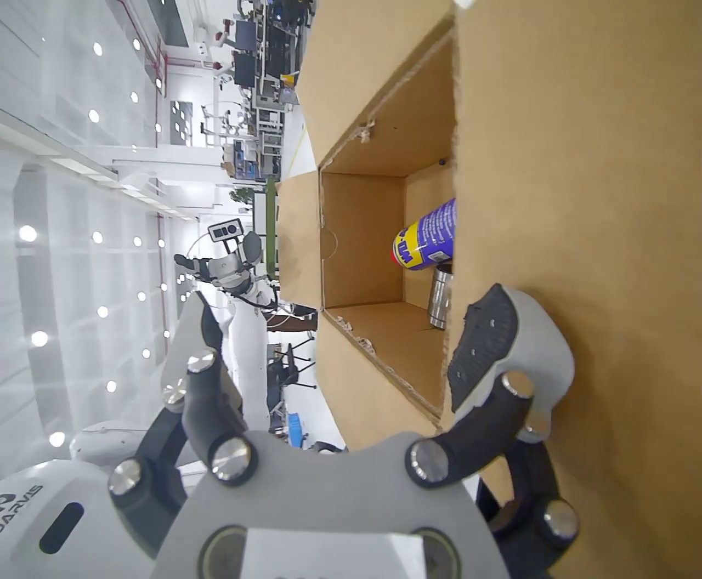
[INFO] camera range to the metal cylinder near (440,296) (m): 0.32
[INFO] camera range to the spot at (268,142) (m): 5.56
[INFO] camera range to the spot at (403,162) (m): 0.36
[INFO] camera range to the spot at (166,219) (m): 6.56
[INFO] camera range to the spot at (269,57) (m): 4.17
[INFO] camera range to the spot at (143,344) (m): 5.72
